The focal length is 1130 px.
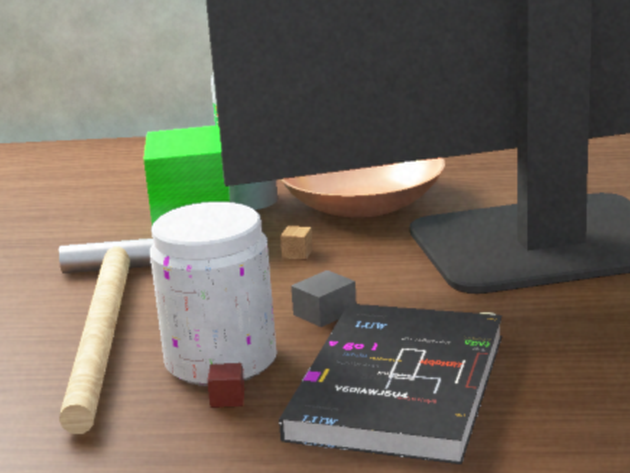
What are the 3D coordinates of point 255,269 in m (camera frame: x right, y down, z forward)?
(-0.044, 0.025, 0.838)

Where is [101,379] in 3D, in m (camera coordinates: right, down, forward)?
(-0.162, 0.109, 0.852)

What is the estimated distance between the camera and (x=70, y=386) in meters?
0.826

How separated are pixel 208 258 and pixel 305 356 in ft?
0.432

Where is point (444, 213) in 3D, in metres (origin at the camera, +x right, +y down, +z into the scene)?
(0.128, -0.023, 1.133)

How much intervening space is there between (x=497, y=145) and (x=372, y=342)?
250mm

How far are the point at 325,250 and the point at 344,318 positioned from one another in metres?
0.186

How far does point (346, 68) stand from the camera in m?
0.968

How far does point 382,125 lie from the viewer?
99.3cm

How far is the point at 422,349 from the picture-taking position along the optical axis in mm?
858

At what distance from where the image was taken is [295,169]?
0.992 m

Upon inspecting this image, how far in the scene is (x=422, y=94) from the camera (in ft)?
3.248

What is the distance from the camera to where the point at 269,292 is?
86.4 centimetres

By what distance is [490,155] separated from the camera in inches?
51.79

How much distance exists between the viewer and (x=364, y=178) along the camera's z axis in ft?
4.088
